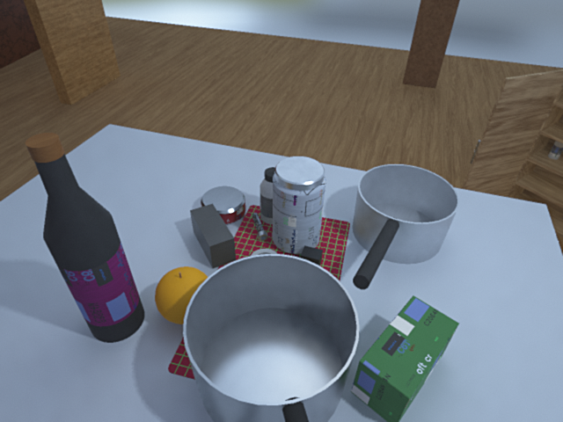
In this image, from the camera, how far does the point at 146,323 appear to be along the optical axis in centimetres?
57.7

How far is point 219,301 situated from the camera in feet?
1.750

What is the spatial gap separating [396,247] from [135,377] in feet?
1.434

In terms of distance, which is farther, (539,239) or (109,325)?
(539,239)

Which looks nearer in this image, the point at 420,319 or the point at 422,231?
the point at 420,319

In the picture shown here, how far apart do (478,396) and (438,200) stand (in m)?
0.347

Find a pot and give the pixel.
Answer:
(404, 203)

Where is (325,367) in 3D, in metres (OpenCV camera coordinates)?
(0.058, 0.209, 0.523)

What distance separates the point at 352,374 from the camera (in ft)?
1.711

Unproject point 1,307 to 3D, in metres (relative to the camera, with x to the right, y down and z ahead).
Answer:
(-0.424, 0.146, 0.594)

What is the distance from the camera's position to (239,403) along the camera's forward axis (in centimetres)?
38.3

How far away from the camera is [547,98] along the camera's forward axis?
189.4cm

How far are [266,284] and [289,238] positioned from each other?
119 millimetres

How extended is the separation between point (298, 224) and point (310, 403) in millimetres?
298

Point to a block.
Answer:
(312, 255)

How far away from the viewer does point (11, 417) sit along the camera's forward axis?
0.473 metres

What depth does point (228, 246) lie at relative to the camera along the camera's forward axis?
645mm

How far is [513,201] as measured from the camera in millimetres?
816

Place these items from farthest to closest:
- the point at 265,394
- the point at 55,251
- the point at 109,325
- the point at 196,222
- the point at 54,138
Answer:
the point at 196,222, the point at 109,325, the point at 265,394, the point at 55,251, the point at 54,138
